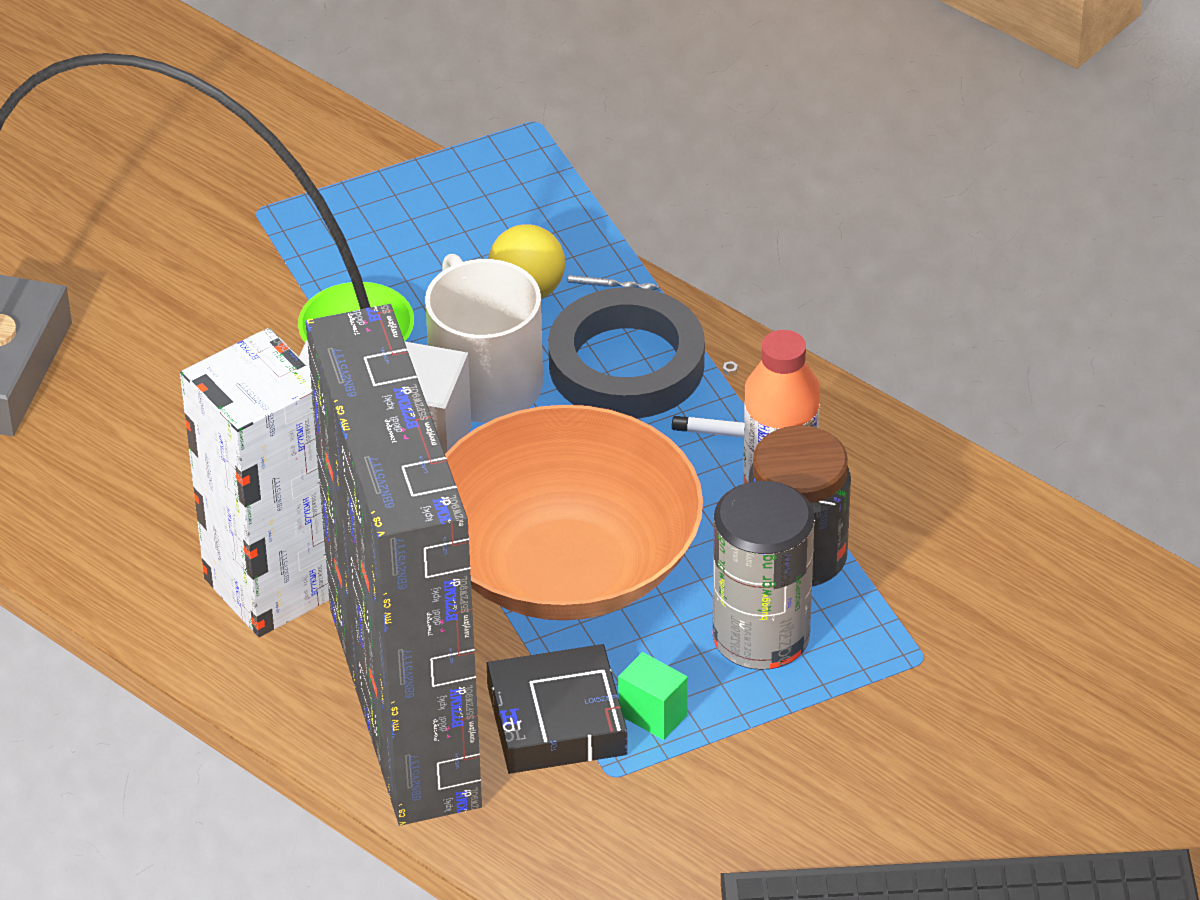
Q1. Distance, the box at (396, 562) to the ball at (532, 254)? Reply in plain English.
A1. Somewhere around 0.53m.

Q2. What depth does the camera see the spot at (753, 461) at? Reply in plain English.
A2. Approximately 2.74m.

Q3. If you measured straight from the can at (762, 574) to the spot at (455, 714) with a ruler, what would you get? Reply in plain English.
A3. Around 0.23m.

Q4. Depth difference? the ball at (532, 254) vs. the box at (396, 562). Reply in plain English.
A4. 0.48m farther.

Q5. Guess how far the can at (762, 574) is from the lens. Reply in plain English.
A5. Depth: 2.66m.

